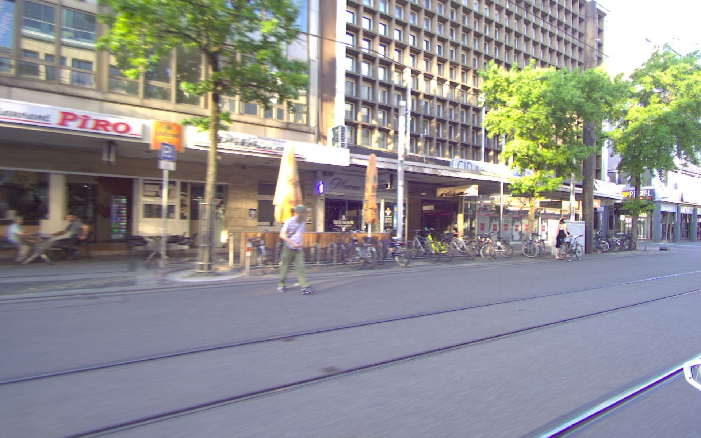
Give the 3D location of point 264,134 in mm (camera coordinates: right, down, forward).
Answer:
(-2814, -2658, 11354)

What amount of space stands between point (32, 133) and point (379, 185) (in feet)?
37.3

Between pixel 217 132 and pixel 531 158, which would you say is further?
pixel 531 158

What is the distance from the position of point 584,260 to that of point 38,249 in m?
18.3

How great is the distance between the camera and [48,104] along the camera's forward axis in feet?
28.2

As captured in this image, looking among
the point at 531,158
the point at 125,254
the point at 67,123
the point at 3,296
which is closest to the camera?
the point at 3,296

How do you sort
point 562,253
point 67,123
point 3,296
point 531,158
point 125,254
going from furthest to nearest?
point 531,158 → point 562,253 → point 125,254 → point 67,123 → point 3,296

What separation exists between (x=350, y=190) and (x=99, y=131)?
962 centimetres

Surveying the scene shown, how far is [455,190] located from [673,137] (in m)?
13.1

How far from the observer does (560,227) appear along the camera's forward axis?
1542 cm

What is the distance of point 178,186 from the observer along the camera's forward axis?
41.3ft

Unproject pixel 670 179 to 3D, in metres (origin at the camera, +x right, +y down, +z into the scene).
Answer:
(33.37, -4.30, 37.82)

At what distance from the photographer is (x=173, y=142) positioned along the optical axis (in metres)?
9.91

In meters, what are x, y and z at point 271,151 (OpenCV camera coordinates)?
(-2.62, -2.16, 11.49)

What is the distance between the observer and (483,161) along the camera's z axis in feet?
62.3

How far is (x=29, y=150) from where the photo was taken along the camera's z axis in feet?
34.1

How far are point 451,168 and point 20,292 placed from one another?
568 inches

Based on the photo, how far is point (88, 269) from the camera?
879 cm

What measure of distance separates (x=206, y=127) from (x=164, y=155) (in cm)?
137

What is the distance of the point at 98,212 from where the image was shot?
52.7ft

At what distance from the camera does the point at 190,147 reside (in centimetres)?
1060

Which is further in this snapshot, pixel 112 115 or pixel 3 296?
pixel 112 115

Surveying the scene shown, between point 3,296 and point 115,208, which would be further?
point 115,208
